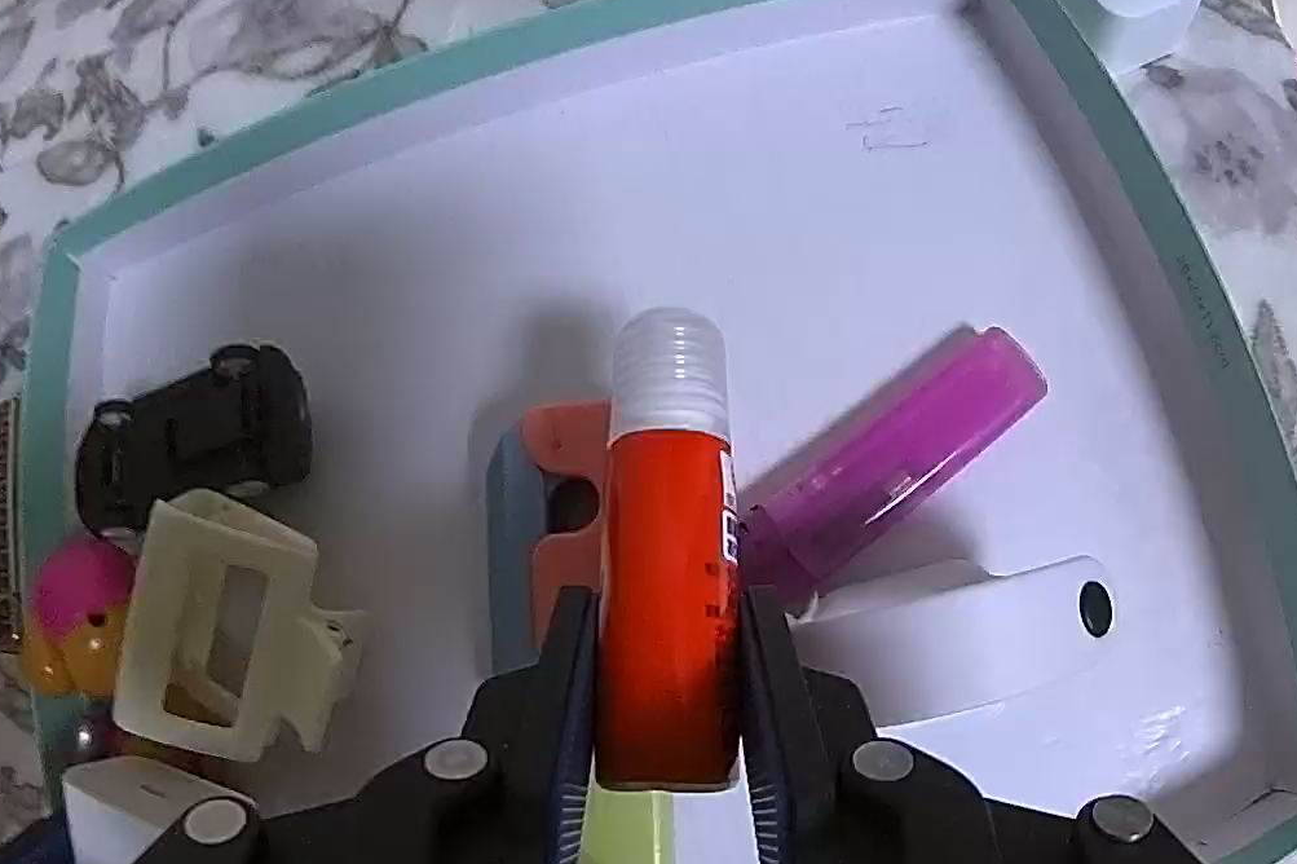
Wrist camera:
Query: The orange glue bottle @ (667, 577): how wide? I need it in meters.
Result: My estimate is 0.019 m.
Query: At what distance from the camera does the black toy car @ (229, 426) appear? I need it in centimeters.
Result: 16.2 cm from the camera.
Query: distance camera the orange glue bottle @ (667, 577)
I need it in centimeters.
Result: About 10.8 cm.
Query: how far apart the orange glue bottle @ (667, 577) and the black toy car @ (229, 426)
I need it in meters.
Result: Estimated: 0.114 m.
